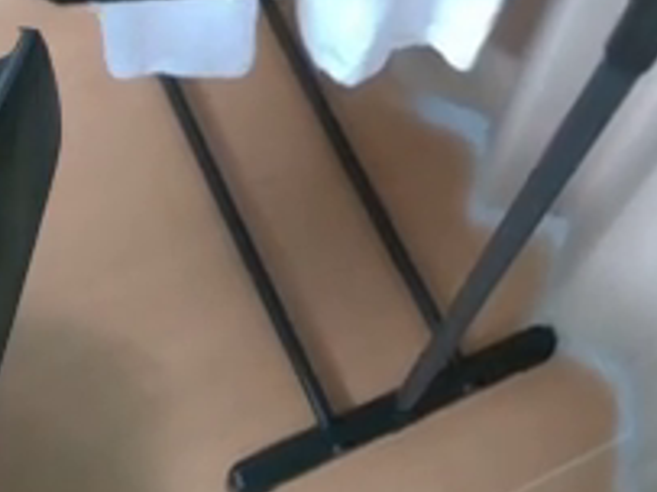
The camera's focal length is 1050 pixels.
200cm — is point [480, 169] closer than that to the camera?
yes

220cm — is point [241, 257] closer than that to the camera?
yes

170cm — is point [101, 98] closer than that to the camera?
yes

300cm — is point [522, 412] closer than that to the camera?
yes

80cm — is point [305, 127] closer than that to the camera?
no

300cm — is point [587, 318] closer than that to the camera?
yes

